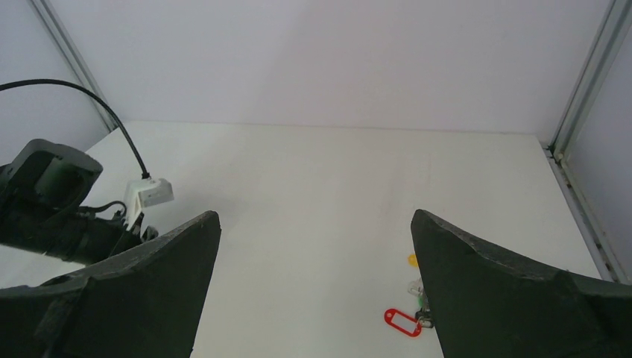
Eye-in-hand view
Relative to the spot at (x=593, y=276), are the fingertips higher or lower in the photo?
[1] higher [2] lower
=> [1]
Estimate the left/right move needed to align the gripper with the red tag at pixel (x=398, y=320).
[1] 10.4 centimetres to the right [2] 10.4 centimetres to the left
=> [1]
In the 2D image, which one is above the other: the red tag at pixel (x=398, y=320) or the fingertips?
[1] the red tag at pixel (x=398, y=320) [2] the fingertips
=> [2]
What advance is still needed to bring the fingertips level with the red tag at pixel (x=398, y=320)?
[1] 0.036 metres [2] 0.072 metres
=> [1]
